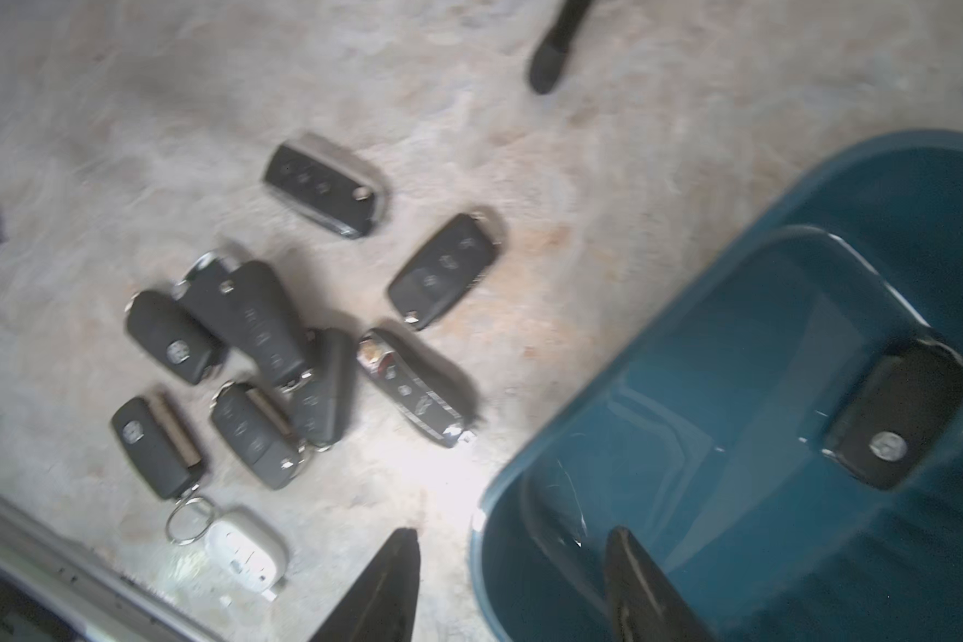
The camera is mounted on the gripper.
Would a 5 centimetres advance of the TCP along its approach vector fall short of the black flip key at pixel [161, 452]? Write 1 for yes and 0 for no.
1
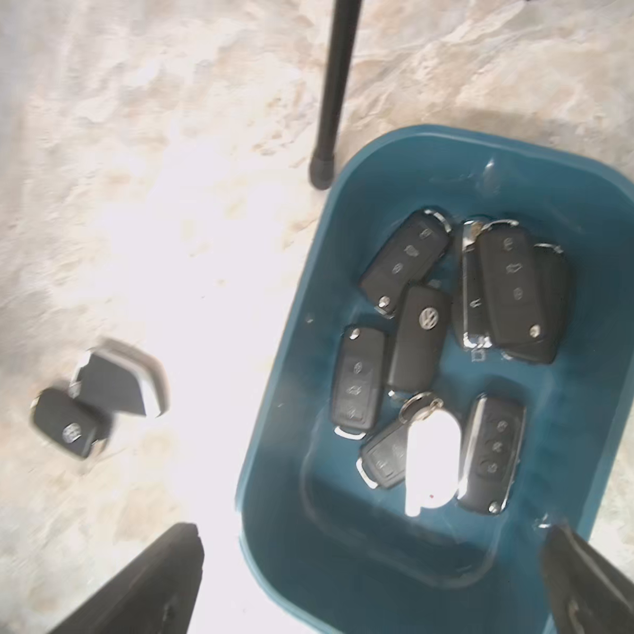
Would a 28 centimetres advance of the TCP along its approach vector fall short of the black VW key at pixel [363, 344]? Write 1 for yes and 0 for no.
0
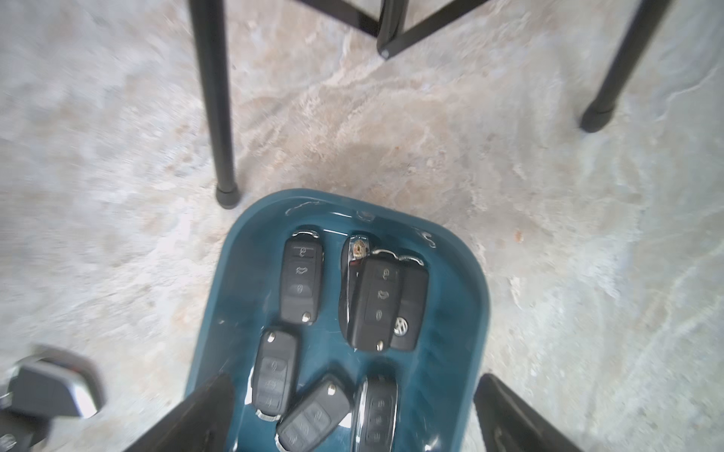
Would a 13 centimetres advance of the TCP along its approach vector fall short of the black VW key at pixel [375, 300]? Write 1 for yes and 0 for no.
0
